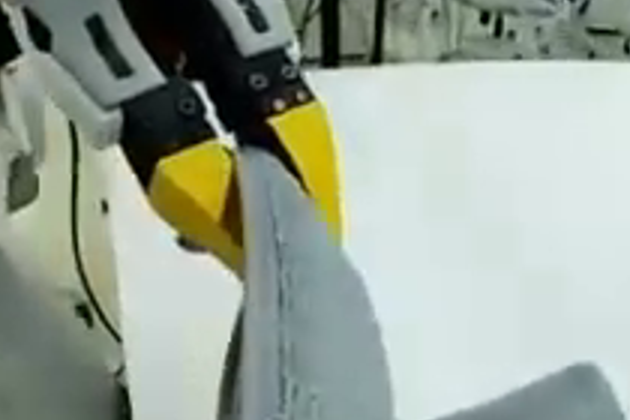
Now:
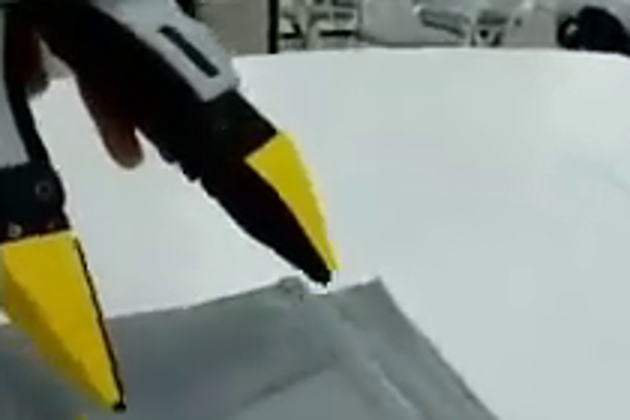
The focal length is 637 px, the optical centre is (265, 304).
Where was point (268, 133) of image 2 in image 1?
moved
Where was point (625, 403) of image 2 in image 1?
out of view
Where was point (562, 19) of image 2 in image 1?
out of view
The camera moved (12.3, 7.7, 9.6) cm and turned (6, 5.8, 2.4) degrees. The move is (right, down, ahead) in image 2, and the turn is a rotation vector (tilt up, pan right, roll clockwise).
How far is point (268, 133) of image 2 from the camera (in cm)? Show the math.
Same point in image 1: it moved, so can't triangulate
Estimated depth ≈ 20.2 cm
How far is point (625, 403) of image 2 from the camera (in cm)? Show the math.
Same point in image 1: out of view, so can't triangulate
Estimated depth ≈ 25.4 cm
